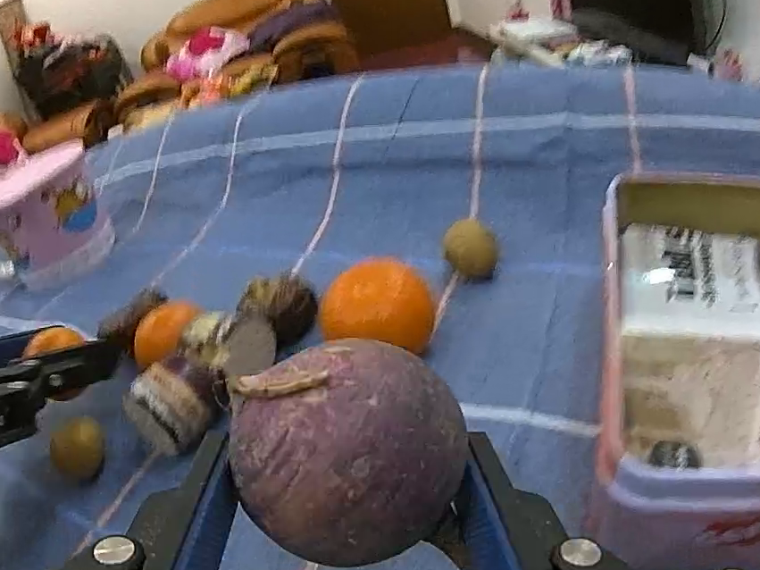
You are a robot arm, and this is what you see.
A grasp on the purple fruit near (x=347, y=440) requires a jaw opening of about 4.4 cm.
Comparing the small yellow-green fruit near (x=471, y=250) with the purple fruit near (x=347, y=440), the object at greater depth is the small yellow-green fruit.
